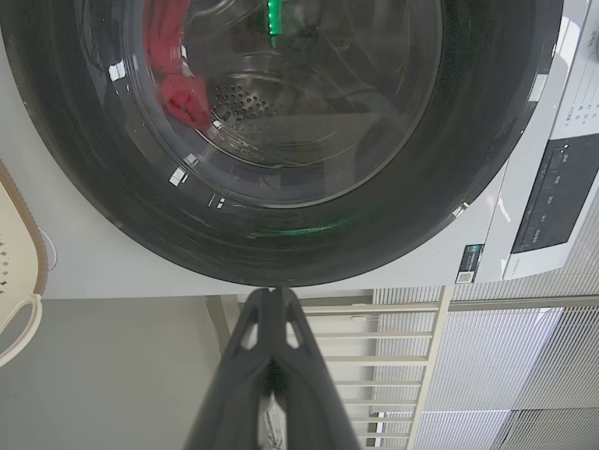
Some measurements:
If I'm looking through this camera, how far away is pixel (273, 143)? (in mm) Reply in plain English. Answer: Pixel (273, 143) sits 483 mm from the camera.
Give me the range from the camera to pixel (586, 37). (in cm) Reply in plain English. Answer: Pixel (586, 37) has a depth from the camera of 41.6 cm.
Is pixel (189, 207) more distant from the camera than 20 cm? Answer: Yes
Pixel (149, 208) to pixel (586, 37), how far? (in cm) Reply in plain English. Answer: Measured point to point, pixel (149, 208) and pixel (586, 37) are 49.8 cm apart.
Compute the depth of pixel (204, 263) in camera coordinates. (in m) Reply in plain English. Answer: The camera is separated from pixel (204, 263) by 0.453 m.
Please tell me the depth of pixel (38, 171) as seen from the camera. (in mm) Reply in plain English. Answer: Pixel (38, 171) has a depth from the camera of 412 mm.
